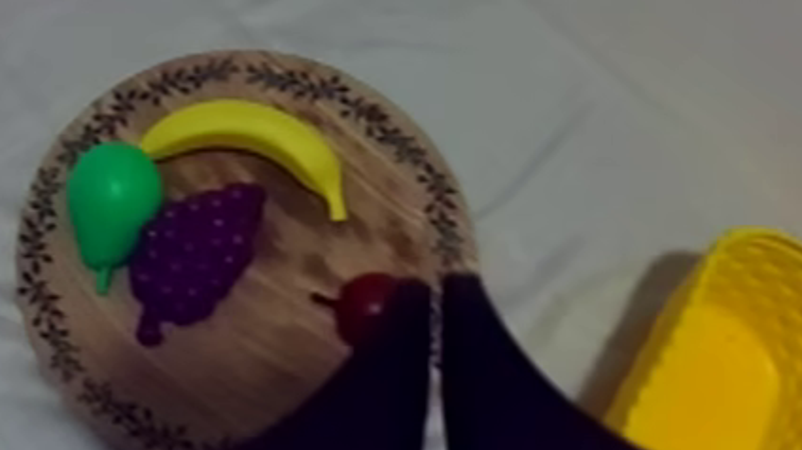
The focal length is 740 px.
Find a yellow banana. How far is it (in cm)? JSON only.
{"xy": [222, 123], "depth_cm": 46.6}
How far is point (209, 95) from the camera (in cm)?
50.1
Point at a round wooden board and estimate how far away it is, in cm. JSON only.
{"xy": [176, 399], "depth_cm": 39.5}
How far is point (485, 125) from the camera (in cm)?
56.1
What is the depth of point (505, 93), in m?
0.581
